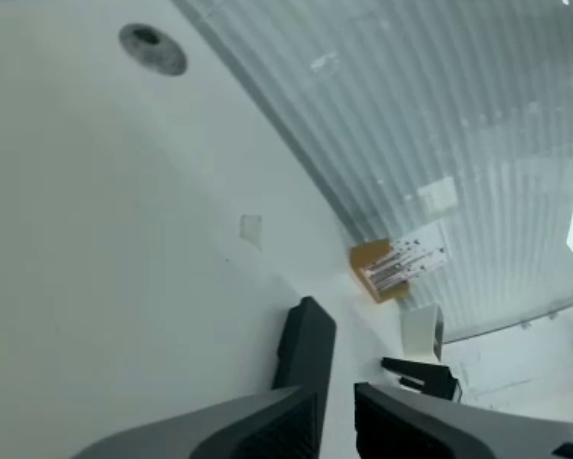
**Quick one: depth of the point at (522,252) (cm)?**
Around 31.3 centimeters.

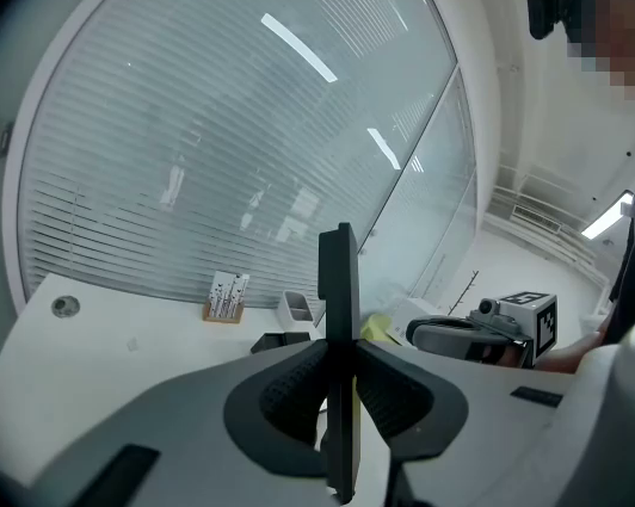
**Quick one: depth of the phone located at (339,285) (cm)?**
Around 10.8 centimeters.

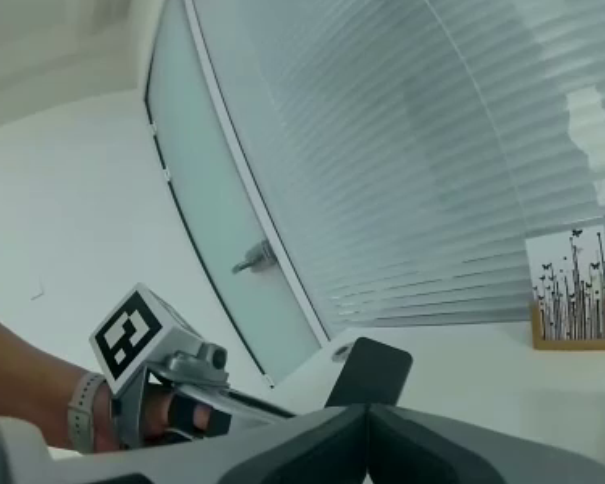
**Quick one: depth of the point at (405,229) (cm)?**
Around 38.1 centimeters.

